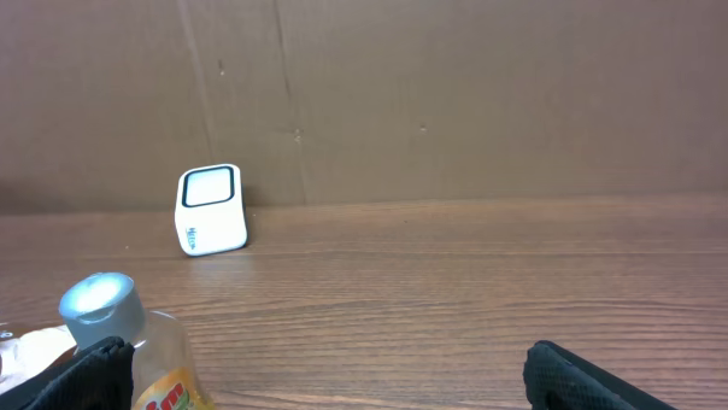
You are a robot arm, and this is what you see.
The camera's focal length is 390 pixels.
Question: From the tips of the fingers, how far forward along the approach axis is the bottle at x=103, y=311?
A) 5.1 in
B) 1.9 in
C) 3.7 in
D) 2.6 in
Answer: D)

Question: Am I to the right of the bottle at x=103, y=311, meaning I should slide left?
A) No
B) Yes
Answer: B)

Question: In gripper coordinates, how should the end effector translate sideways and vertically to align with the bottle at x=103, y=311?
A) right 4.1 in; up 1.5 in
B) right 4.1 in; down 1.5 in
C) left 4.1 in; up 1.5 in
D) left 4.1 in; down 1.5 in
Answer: D)

